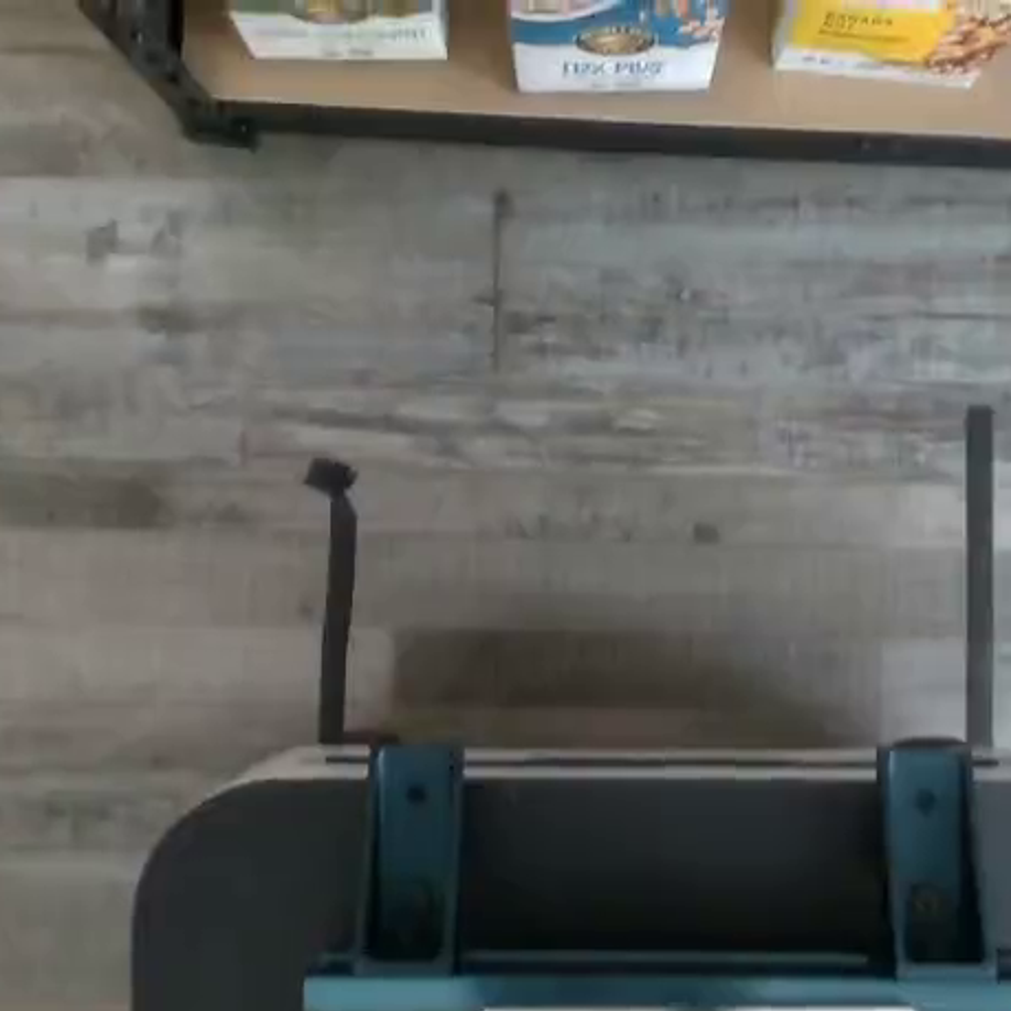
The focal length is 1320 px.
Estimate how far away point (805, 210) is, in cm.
96.1
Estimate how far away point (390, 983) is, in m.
0.56
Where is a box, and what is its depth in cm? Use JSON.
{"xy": [930, 42], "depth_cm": 81.0}
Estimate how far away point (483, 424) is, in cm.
95.8
